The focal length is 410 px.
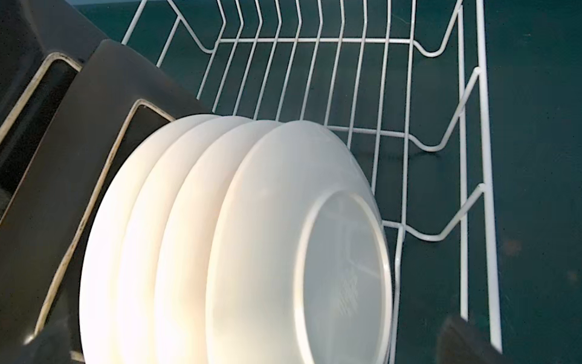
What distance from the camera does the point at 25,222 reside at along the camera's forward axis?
20.3 centimetres

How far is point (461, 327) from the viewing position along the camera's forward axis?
0.313 feet

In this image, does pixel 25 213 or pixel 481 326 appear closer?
pixel 25 213

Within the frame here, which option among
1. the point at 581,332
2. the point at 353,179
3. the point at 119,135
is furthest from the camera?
the point at 581,332

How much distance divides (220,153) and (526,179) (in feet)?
0.915

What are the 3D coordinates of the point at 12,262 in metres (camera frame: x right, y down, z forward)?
(-0.141, 0.037, 0.198)

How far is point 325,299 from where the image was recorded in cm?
24.9

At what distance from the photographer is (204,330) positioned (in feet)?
0.665

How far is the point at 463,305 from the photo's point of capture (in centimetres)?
30.2

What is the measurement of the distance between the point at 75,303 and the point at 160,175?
76 millimetres

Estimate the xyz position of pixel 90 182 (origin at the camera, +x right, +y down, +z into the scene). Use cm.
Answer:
(-11.5, 0.0, 22.4)

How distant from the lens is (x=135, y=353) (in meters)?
0.210

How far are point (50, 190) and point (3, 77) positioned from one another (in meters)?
0.079

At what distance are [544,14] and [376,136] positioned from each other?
0.723ft

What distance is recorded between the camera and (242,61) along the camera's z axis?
1.585 feet

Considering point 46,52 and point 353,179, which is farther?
point 353,179

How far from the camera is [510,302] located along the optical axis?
1.129 ft
